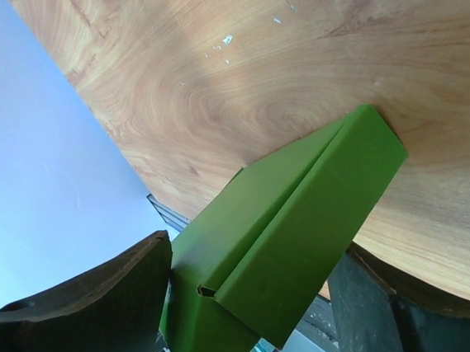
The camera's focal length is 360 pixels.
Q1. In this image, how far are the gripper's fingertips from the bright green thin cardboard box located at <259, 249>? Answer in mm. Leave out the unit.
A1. 46

